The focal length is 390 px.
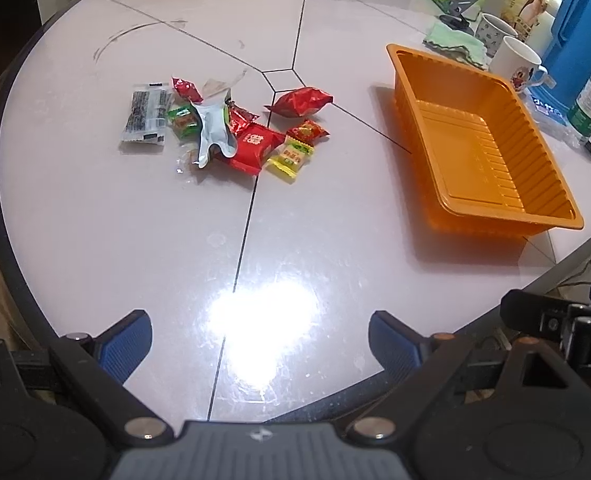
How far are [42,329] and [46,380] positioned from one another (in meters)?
0.233

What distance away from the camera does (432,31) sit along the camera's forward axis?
0.643 meters

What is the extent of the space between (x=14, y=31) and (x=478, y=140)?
2.344 meters

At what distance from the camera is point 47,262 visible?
0.962 ft

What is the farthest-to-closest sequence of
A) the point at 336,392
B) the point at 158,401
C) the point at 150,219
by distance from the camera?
the point at 150,219
the point at 336,392
the point at 158,401

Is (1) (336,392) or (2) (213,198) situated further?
(2) (213,198)

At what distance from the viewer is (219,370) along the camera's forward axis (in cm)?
28.5

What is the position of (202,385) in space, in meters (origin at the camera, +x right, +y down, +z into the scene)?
(-0.068, 0.111, 0.276)

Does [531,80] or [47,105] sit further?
[531,80]

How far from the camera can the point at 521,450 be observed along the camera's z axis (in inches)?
1.99

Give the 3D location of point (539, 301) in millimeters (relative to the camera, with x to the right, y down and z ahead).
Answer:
(114, 30, 155)

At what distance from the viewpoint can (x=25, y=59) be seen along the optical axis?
0.423 m

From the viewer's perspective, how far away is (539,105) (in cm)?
56.5

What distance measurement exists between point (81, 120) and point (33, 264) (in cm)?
18.5

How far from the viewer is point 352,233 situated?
0.377 metres

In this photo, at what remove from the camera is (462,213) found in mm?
328

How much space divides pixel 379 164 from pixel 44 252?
0.360m

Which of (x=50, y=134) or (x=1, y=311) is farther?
(x=50, y=134)

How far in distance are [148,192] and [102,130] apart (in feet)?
0.349

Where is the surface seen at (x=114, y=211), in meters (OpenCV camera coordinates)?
(-0.167, -0.026, 0.334)

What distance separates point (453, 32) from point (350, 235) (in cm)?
55.2

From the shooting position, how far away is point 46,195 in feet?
1.067

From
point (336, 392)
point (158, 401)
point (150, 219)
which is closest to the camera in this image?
point (158, 401)
